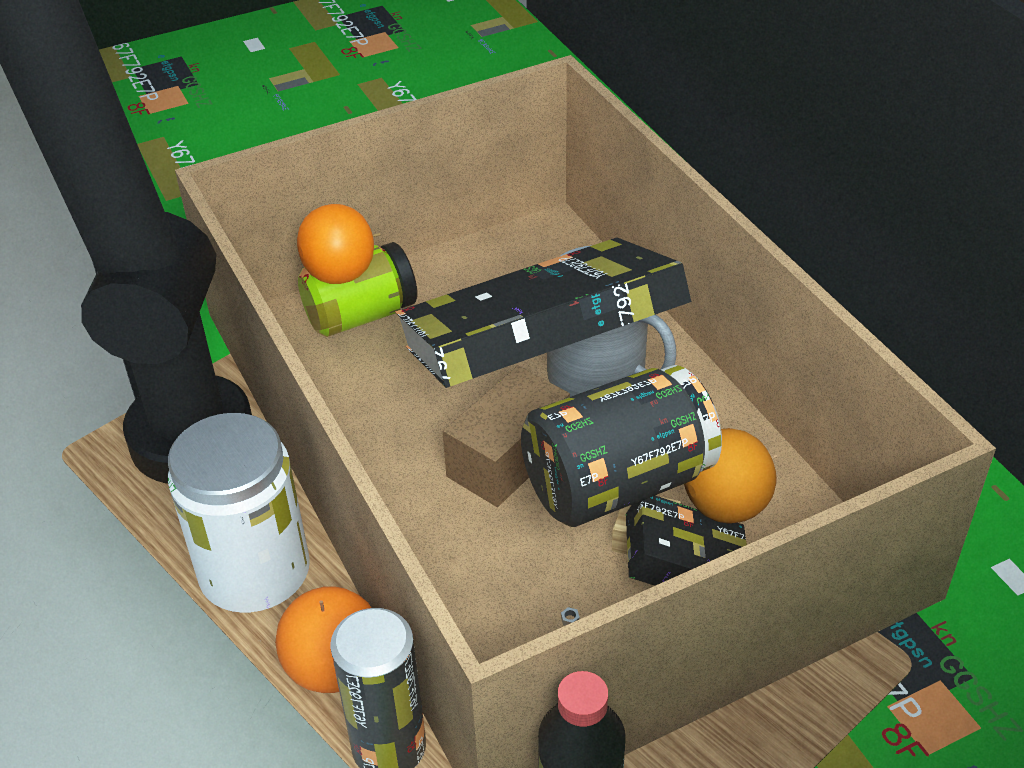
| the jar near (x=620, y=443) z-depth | 35.8 in. |
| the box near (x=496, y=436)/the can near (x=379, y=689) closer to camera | The can. |
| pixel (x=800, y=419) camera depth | 43.7 in. |
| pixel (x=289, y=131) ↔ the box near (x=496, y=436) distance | 23.8 in. |
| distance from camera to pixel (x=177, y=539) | 42.7 in. |
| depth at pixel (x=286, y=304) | 50.8 in. |
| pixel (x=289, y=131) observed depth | 59.7 in. |
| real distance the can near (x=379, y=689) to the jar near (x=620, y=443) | 9.1 in. |
